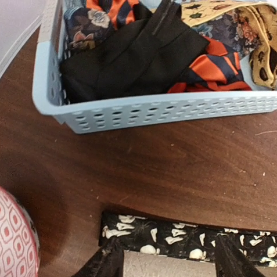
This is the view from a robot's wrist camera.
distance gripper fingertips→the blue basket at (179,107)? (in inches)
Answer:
4.3 in
